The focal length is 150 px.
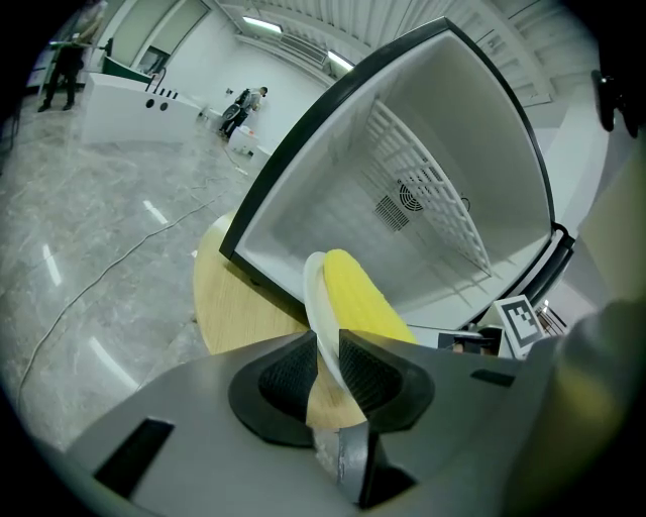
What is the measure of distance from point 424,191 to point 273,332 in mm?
345

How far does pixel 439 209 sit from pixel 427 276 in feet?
0.62

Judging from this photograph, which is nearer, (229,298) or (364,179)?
(229,298)

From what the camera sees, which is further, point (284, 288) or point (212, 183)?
point (212, 183)

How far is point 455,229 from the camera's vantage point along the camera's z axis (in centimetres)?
23.3

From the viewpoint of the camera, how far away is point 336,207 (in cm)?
35.3

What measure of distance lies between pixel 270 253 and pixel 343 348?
0.579 feet

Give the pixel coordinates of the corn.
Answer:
(358, 298)

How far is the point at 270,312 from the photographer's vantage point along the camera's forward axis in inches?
8.69

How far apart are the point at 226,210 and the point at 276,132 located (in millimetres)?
2637

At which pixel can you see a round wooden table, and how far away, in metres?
[237, 304], 0.190 metres

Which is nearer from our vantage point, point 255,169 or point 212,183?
point 212,183

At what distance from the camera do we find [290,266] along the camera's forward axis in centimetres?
24.2

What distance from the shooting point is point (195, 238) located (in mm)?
897

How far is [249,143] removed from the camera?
8.446 feet

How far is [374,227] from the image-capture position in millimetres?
366

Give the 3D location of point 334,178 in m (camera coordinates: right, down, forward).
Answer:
(0.021, -0.182, 0.322)

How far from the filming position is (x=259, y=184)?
0.15 metres

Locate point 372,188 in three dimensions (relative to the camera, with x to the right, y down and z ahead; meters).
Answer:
(0.110, -0.161, 0.326)
